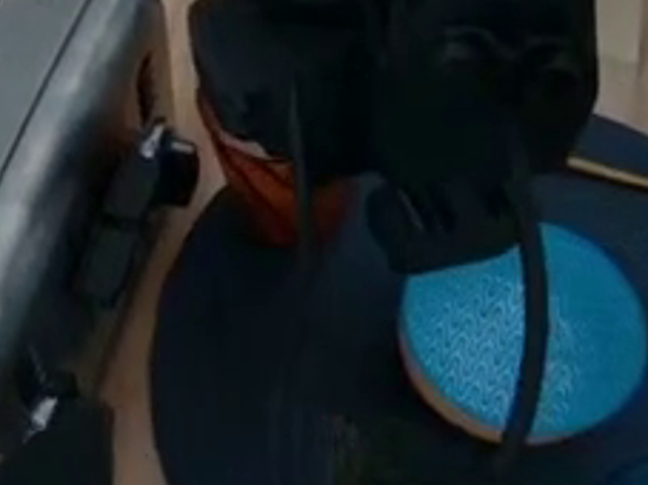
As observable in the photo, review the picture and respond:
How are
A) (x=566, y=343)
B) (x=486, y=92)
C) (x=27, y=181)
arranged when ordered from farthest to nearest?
(x=566, y=343), (x=27, y=181), (x=486, y=92)

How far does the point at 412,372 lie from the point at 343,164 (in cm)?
14.7

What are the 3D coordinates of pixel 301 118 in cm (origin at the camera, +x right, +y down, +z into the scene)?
(-1.0, -4.5, 34.1)

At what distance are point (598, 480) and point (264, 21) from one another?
0.310 meters

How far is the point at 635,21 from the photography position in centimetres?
68.4

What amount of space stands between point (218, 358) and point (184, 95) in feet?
0.639

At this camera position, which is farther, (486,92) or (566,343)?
(566,343)

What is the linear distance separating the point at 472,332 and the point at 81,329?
0.195 metres

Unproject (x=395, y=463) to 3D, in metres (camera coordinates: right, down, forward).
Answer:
(0.006, 0.021, 0.090)

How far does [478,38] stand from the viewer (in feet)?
0.880

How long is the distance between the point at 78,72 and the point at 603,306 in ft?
0.936

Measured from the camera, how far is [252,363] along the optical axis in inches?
20.41

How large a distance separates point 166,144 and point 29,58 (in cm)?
11.3

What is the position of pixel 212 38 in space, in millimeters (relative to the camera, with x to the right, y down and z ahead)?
(-42, -75, 342)

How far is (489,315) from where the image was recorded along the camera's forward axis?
1.604 feet

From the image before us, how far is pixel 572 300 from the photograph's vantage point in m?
0.496

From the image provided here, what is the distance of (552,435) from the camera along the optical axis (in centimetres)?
45.8

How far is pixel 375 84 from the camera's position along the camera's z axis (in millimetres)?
349

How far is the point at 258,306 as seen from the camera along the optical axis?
1.760ft

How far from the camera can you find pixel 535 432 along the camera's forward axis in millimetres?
457

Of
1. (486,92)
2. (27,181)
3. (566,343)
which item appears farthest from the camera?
(566,343)
